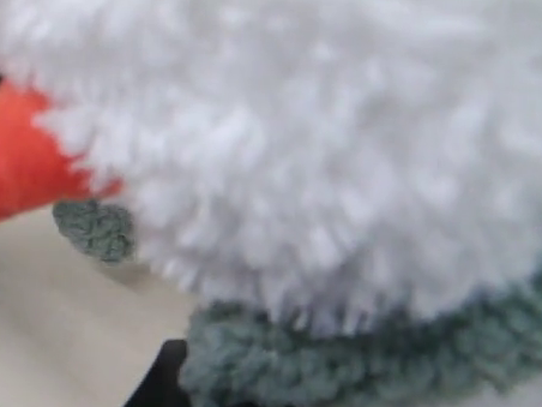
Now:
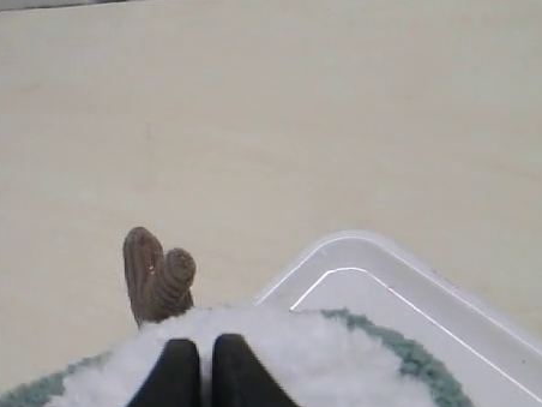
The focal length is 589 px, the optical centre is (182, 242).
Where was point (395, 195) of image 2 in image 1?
out of view
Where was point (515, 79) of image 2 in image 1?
out of view
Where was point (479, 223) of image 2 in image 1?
out of view
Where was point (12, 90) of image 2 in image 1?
out of view
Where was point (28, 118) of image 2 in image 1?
out of view
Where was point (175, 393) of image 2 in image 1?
on the gripper
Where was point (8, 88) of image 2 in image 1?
out of view
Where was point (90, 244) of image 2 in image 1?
out of view
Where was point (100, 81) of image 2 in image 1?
out of view
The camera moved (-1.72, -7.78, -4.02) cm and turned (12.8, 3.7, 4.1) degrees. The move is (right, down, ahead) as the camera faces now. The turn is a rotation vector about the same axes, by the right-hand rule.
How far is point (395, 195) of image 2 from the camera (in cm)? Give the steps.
In image 1: out of view, so can't triangulate
Depth by eye ≈ 34.1 cm
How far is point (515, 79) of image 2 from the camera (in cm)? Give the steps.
In image 1: out of view, so can't triangulate
Depth by eye ≈ 35.0 cm
